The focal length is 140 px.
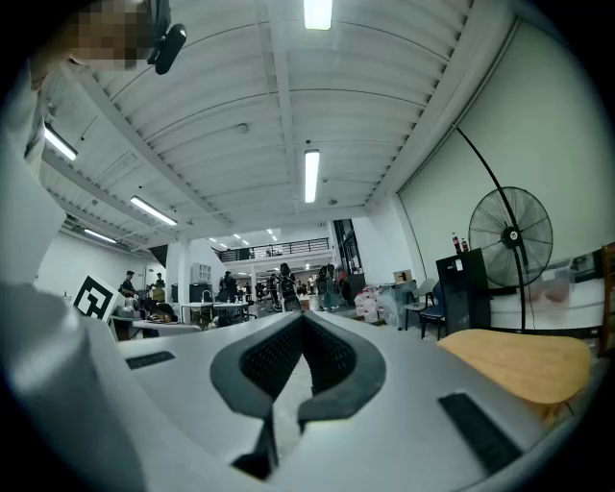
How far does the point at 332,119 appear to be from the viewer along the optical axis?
4.837 ft

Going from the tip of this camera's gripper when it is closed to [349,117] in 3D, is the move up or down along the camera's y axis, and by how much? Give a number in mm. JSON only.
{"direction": "up", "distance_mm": 1630}

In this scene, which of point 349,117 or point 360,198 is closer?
point 349,117

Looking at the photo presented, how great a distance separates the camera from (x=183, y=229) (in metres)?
3.40

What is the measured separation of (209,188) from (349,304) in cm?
437.4

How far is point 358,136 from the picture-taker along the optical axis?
1745 millimetres

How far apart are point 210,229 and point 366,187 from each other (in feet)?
13.54

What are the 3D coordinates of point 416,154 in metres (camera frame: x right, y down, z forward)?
(1.710, -1.357, 1.697)

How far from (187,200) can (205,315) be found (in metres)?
2.69

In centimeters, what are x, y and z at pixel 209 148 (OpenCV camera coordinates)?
(-128.7, -126.5, 153.7)

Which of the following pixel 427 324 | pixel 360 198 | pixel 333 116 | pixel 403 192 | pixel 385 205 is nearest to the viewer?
pixel 333 116

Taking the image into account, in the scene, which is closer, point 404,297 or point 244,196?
point 404,297

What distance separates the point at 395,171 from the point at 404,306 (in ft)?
7.92

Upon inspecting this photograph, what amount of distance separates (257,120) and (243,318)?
12.320 ft

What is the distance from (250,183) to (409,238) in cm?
316.6

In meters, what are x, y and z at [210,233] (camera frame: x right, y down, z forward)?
(-2.620, -0.229, 3.593)

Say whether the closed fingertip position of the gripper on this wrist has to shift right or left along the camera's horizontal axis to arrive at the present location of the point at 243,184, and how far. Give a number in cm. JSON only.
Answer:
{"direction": "left", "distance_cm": 110.8}

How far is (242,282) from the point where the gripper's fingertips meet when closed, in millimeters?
6198

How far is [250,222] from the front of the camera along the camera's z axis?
11.960 ft

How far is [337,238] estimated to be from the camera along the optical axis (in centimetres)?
563.2

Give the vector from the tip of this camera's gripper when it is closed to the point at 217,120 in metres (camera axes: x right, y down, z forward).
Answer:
(-0.996, -1.444, 1.098)

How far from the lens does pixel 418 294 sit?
1996mm

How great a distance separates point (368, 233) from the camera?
3.96 metres

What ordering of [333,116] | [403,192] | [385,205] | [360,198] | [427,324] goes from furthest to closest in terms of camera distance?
[360,198] → [385,205] → [403,192] → [427,324] → [333,116]

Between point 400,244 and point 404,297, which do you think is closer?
point 404,297

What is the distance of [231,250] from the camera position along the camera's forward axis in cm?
523.1

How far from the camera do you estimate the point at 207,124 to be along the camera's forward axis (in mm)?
1205
